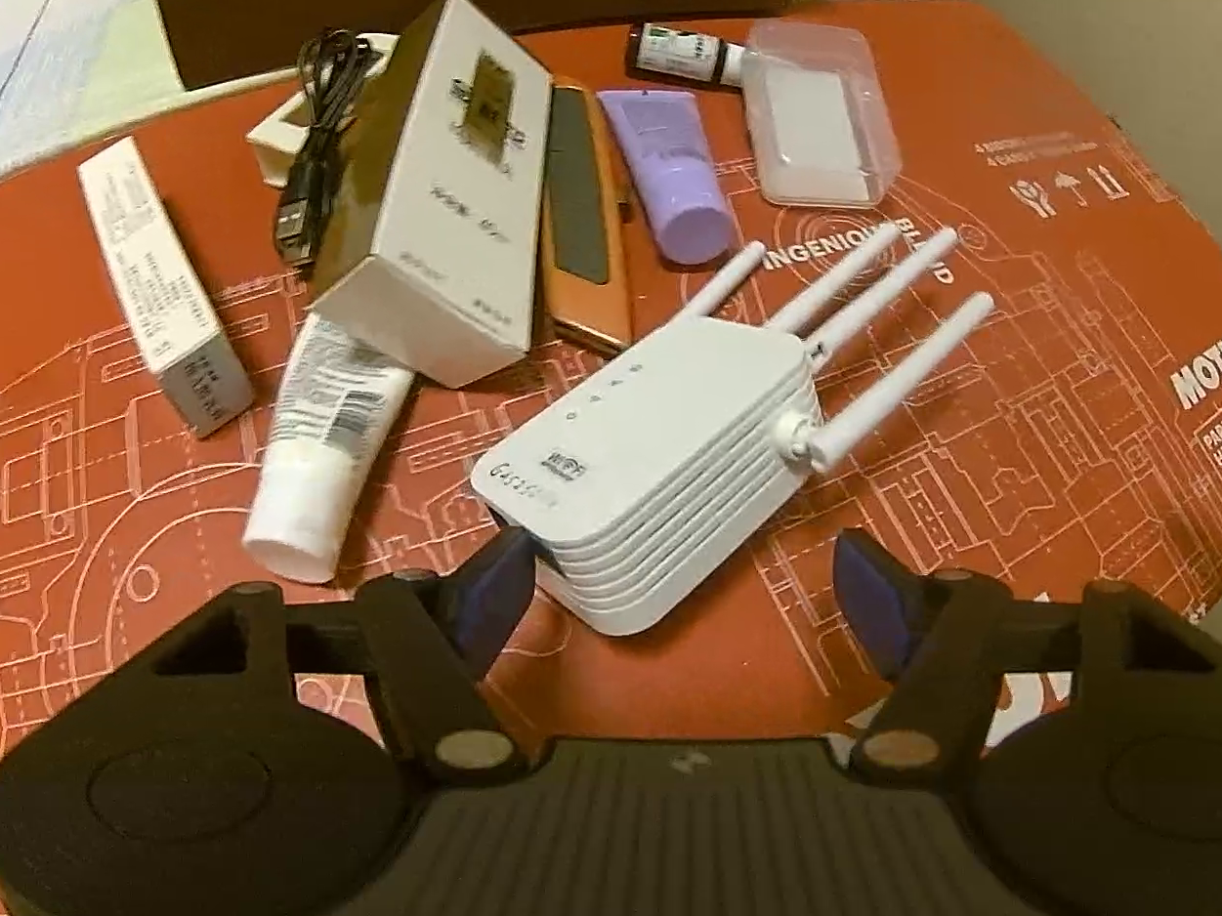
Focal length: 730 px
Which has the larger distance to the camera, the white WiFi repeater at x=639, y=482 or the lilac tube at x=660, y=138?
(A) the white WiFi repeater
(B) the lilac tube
B
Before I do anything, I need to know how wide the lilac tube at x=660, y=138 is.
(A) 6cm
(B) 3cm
B
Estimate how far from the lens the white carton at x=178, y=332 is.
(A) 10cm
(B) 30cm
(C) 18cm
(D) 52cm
C
